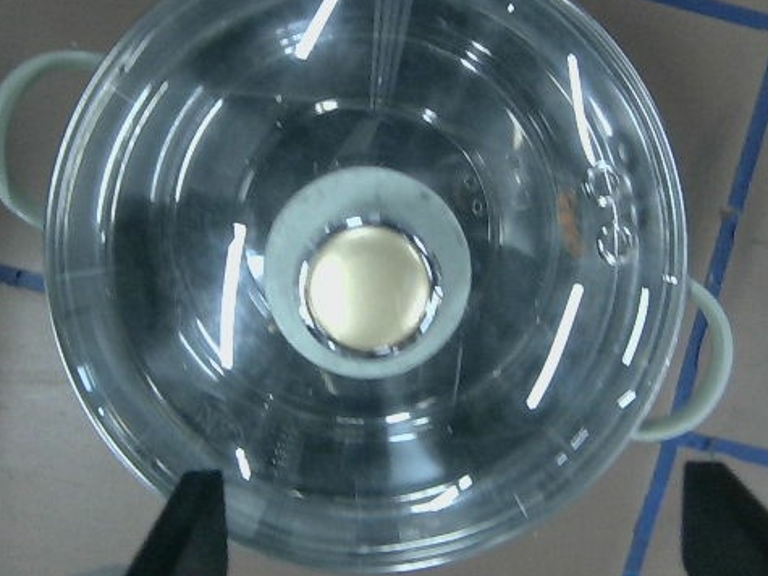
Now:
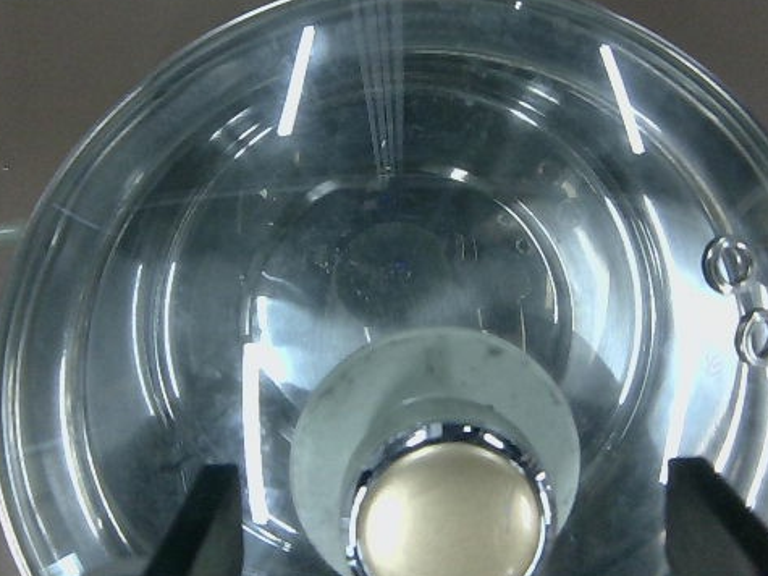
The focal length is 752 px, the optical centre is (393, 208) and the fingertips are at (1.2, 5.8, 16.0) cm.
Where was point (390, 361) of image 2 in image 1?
[352, 186]
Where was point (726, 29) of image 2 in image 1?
[669, 60]
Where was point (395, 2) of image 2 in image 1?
out of view
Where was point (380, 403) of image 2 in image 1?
[340, 213]
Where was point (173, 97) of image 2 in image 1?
out of view
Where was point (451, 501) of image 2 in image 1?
[373, 266]
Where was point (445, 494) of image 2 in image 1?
[370, 260]
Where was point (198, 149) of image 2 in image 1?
[239, 40]
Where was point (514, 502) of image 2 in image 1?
[416, 279]
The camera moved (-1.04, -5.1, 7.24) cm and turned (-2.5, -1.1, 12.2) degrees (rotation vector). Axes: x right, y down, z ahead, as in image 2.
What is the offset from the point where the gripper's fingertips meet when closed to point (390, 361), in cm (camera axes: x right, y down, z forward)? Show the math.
Same point in image 1: (352, 186)
Lens distortion: small
Corrected for the turn = (352, 186) rotated by (2.5, 1.1, -12.2) degrees = (359, 161)
Disparity in y = 161 − 361 = -200 px
Pixels from centre = 161 − 208 = -47 px
Depth = (focal length × move down − pixels from centre × move ahead) ÷ disparity = (752 × (-5.1) − (-47) × 7.24) ÷ (-200) = (-3835.2 − (-340.28)) ÷ (-200) = -3494.92 ÷ (-200) = 17.5 cm
Right of the camera = (x − centre x) × depth ÷ focal length = (390 − 393) × 17.5 ÷ 752 = -0.1 cm
Down from the camera = (y − centre y) × depth ÷ focal length = (361 − 208) × 17.5 ÷ 752 = 3.6 cm
Offset = (right, down, depth) − fingertips = (-0.1, 3.6, 17.5) − (1.2, 5.8, 16.0) = (-1.3, -2.2, 1.5) cm
If I closed now, would that point be between the fingertips? no
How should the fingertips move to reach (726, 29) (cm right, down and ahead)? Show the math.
Same point in image 1: (669, 60)
Lens distortion: small
Corrected for the turn = (669, 60) rotated by (2.5, 1.1, -12.2) degrees = (647, -33)
Disparity in x = 647 − 726 = -79 px
Pixels from centre = 647 − 393 = 254 px
Depth = (focal length × move right − pixels from centre × move ahead) ÷ disparity = (752 × (-1.04) − 254 × 7.24) ÷ (-79) = (-782.08 − 1838.96) ÷ (-79) = -2621.04 ÷ (-79) = 33.2 cm
Right of the camera = (x − centre x) × depth ÷ focal length = (726 − 393) × 33.2 ÷ 752 = 14.7 cm
Down from the camera = (y − centre y) × depth ÷ focal length = (29 − 208) × 33.2 ÷ 752 = -7.9 cm
Offset = (right, down, depth) − fingertips = (14.7, -7.9, 33.2) − (1.2, 5.8, 16.0) = (13.5, -13.7, 17.2) cm
If I closed now, would that point be between the fingertips? no
